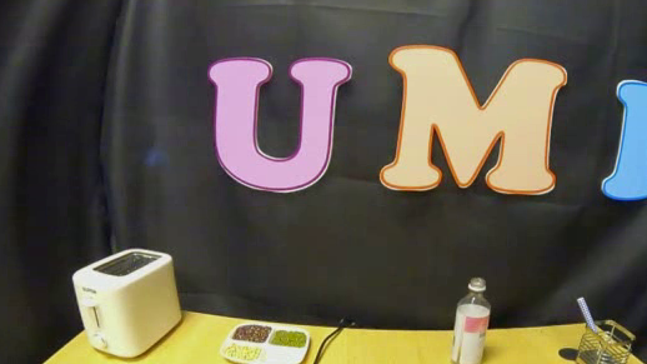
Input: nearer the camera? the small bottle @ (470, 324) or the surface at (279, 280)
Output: The small bottle @ (470, 324)
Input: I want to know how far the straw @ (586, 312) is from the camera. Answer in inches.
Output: 21.9 in
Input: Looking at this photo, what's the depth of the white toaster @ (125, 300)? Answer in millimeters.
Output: 613 mm
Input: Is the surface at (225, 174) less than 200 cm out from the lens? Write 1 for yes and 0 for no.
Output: 1
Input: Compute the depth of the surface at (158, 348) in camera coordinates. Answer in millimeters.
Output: 653 mm
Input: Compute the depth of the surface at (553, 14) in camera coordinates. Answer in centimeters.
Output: 63.7 cm
